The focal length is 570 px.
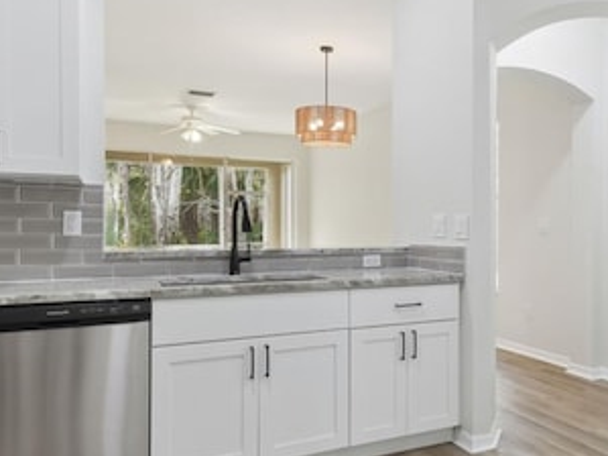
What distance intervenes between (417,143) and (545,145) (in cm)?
189

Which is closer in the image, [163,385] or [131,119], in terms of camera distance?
[163,385]

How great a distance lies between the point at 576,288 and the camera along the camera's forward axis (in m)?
4.27

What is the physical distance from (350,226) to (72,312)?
6.32m

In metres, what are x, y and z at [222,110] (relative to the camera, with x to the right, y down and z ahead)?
(-1.02, -1.61, 8.37)

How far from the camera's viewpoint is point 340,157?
8.81 meters

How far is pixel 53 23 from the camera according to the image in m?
2.66

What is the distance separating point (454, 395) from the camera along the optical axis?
2945 mm

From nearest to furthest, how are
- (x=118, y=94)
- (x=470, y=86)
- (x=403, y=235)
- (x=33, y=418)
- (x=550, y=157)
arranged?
(x=33, y=418) → (x=470, y=86) → (x=403, y=235) → (x=550, y=157) → (x=118, y=94)

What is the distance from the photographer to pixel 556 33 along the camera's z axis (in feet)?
13.0

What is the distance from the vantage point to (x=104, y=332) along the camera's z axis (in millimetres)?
2450

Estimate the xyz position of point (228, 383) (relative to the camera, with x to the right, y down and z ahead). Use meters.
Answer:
(-0.30, 0.68, 2.59)

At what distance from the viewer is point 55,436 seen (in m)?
2.40

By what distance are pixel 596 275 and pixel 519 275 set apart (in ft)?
3.15

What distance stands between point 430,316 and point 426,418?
528 millimetres

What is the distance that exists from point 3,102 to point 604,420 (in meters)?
3.46

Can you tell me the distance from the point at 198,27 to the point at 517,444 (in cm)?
421

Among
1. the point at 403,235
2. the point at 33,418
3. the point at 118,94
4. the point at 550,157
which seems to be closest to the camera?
the point at 33,418

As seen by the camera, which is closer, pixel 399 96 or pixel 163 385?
pixel 163 385

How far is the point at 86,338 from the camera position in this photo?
7.98 ft

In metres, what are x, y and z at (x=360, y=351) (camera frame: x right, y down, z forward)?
(0.30, 0.61, 2.80)

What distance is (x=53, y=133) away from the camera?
267cm

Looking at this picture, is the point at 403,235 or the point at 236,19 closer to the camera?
the point at 403,235
